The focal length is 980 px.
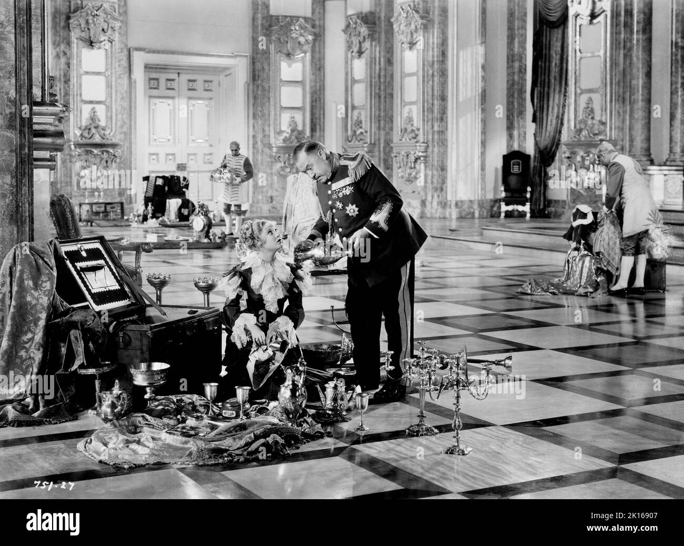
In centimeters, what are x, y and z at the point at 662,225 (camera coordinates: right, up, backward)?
(301, 44, -916)

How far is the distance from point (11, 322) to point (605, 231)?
613cm

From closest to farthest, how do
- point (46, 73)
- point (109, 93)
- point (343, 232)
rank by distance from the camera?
point (343, 232) → point (46, 73) → point (109, 93)

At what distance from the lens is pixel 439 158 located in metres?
19.4

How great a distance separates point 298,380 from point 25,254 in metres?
1.50

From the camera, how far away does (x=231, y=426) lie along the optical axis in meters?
4.14

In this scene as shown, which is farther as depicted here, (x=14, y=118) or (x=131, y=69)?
(x=131, y=69)

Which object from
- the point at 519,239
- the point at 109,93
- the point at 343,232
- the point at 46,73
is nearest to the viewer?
the point at 343,232

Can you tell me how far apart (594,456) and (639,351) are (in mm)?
2530

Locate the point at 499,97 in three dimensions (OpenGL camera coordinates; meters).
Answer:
(3.17, 3.54, -19.59)

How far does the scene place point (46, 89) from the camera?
23.1 feet

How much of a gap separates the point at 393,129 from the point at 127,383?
52.5 ft

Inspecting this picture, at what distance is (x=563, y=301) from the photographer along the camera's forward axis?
8.73 metres

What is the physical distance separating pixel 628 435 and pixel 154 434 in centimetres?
208

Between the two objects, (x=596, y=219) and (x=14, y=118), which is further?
(x=596, y=219)

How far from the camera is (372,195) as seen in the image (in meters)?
4.99

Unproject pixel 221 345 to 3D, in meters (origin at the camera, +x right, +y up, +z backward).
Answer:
(-0.66, -0.40, -5.36)

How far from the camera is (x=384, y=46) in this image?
2023 centimetres

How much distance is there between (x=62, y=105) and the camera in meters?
6.59

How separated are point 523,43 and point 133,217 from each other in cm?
832

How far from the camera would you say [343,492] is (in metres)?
3.53

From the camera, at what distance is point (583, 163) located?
52.0 ft

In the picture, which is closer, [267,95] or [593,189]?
[593,189]
